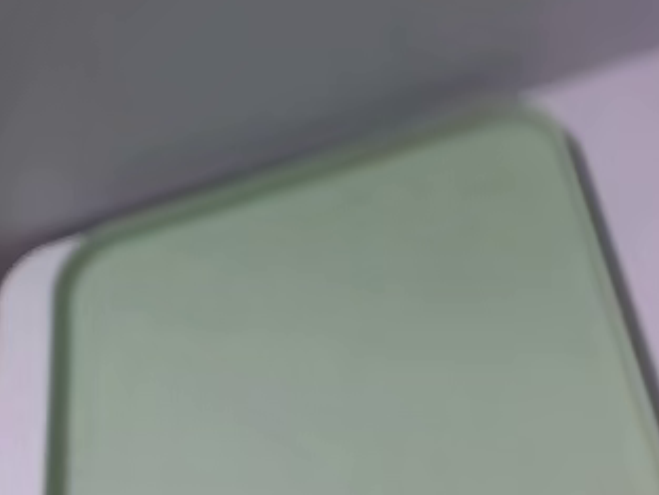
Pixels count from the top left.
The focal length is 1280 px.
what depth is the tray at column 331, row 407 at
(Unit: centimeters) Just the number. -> 54.8
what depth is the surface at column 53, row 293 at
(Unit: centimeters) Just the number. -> 64.0
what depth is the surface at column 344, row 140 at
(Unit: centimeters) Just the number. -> 63.0
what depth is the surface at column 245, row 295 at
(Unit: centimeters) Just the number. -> 59.9
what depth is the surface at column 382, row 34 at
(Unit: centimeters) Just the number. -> 58.0
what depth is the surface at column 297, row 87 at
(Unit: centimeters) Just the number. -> 60.1
